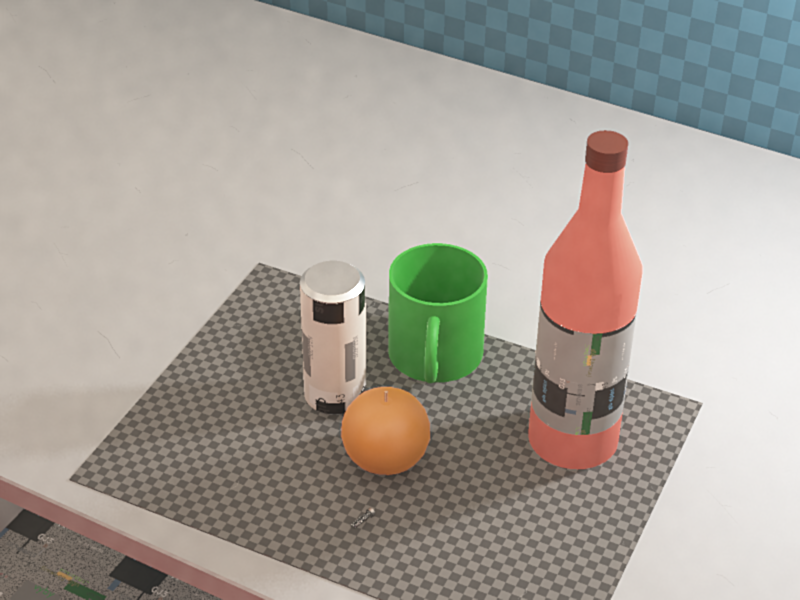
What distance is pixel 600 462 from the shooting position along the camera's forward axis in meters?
1.29

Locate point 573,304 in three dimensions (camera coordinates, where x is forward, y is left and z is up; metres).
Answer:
(1.177, -0.132, -0.003)

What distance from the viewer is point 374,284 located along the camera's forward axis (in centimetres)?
147.1

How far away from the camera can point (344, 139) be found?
5.434ft

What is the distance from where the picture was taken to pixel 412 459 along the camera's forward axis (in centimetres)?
125.2

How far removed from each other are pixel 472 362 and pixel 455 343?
0.124ft

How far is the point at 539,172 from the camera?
5.295 feet

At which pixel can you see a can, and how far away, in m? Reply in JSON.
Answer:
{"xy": [333, 335], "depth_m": 1.269}

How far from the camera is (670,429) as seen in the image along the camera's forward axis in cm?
132.4

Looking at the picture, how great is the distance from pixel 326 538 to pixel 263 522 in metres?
0.05

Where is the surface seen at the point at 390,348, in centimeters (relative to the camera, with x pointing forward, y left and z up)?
(138.0, 0.8, -4.3)

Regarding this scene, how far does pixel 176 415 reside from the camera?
4.365ft

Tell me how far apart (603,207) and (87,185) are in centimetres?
64.9

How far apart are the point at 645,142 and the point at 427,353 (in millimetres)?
481

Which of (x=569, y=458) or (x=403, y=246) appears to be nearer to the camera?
(x=569, y=458)

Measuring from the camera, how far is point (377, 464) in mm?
1246

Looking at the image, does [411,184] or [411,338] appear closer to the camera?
[411,338]

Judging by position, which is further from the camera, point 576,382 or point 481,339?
point 481,339
